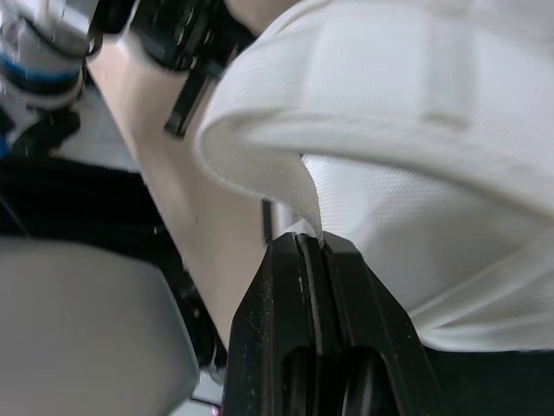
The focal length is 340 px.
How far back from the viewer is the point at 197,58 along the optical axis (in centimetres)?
19.1

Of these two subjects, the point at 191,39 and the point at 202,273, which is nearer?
the point at 191,39

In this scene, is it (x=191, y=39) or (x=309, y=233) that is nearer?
(x=309, y=233)

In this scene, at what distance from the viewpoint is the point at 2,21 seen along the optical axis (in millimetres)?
227

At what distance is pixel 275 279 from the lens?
0.066 meters

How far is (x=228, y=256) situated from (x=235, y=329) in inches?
7.98

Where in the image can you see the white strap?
(415, 173)

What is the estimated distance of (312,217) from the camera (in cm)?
7.6

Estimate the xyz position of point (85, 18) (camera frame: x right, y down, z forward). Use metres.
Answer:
(-0.107, -0.106, 0.185)

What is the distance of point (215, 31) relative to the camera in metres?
0.186

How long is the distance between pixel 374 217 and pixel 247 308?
0.062 metres

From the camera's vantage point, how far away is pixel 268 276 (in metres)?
0.068

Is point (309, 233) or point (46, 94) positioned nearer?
point (309, 233)

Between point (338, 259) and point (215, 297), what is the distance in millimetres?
224

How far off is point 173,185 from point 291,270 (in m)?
0.276

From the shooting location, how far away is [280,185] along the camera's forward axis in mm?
72

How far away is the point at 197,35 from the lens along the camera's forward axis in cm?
18.2

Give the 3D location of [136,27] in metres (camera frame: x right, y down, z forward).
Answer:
(-0.075, -0.097, 0.177)
